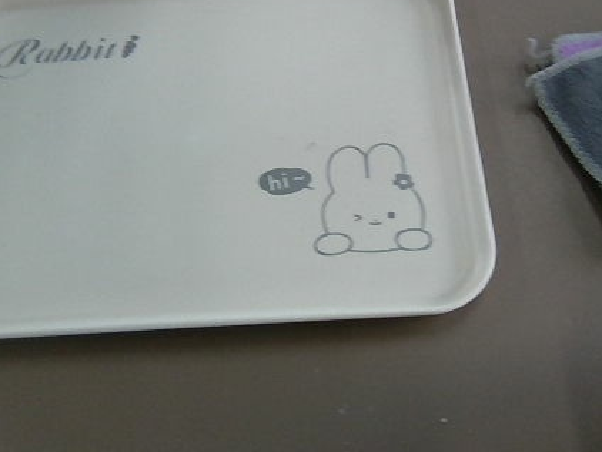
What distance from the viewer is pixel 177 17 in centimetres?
40.3

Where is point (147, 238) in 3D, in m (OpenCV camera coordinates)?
(-0.080, 0.006, 0.350)

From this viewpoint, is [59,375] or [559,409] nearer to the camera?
[559,409]

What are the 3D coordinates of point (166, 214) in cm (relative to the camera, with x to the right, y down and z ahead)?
(-7.1, -0.6, 35.5)

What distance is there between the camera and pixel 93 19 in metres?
0.41

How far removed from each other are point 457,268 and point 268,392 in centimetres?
10.9

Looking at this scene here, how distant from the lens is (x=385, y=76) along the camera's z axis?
0.38 m

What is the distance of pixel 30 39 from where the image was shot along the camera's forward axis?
40.7cm

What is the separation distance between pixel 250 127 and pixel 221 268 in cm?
8.3

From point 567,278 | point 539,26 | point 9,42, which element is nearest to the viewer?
point 567,278

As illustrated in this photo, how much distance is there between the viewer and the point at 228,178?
359mm

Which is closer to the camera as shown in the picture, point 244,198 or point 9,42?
point 244,198

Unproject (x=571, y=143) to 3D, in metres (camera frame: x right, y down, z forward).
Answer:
(0.144, -0.044, 0.342)

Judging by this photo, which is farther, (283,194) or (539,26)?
(539,26)

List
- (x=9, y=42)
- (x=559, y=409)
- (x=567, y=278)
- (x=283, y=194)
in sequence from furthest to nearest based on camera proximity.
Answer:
(x=9, y=42) → (x=283, y=194) → (x=567, y=278) → (x=559, y=409)

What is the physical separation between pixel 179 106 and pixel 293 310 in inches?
5.44

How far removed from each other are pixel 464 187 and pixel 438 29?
0.343 ft

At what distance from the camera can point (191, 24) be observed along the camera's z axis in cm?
40.0

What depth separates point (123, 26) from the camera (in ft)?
1.33

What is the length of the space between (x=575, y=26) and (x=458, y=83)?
3.43 inches

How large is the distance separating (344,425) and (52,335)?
0.491 feet

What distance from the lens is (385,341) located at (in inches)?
12.59

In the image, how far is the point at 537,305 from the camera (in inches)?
12.56
